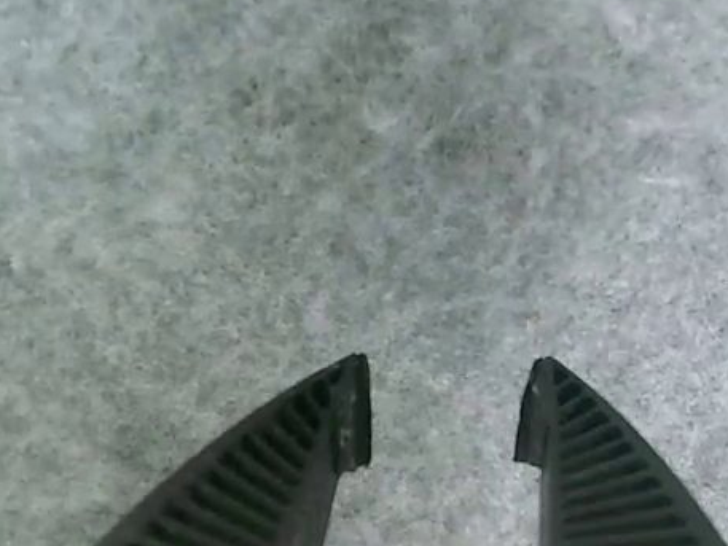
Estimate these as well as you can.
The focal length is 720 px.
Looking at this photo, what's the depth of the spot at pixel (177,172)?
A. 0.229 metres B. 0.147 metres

B

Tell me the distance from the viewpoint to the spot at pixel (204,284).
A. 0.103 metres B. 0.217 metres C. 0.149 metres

C

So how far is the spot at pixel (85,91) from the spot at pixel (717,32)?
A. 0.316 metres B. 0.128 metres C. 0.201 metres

B

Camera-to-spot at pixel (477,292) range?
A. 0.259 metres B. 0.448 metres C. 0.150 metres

C

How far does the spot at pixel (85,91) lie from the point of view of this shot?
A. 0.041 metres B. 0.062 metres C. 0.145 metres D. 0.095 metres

C

